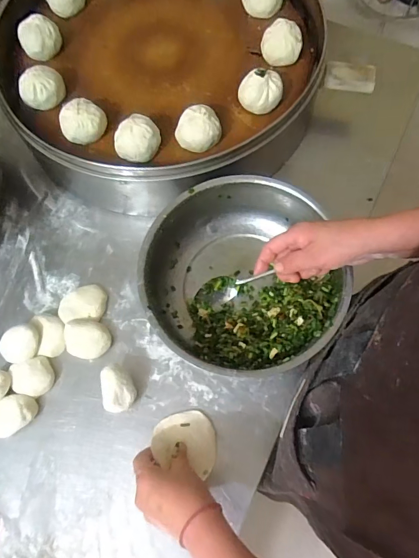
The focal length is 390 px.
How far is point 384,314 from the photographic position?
27.7 centimetres

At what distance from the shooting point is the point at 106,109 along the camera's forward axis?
23.34 inches

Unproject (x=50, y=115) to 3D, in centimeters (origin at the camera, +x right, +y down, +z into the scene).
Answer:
(-23.2, -23.8, 59.1)

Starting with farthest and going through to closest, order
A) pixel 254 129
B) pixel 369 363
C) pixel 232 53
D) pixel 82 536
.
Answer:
pixel 232 53 > pixel 254 129 > pixel 82 536 > pixel 369 363

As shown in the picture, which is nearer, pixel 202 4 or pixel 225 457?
pixel 225 457

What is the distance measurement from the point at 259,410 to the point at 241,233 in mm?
249

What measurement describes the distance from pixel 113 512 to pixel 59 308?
27.0 centimetres

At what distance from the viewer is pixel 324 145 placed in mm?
638

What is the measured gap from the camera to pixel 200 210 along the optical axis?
0.556 meters

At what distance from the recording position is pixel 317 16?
0.624m

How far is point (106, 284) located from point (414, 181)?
51.82 inches

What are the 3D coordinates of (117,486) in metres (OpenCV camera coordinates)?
(-0.112, 0.255, 0.469)

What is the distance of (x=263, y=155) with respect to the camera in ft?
1.991

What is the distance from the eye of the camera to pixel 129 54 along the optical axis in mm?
634

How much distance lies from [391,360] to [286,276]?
23.6 cm

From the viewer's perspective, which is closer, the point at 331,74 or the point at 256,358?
the point at 256,358

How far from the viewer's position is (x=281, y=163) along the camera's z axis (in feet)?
2.020

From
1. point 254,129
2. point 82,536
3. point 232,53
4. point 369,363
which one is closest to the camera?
point 369,363

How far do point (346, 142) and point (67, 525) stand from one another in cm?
68.0

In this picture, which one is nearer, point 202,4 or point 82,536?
point 82,536

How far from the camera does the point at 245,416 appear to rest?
49.3 centimetres

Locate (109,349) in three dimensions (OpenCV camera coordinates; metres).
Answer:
(-0.134, 0.096, 0.526)

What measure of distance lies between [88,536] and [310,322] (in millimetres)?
370
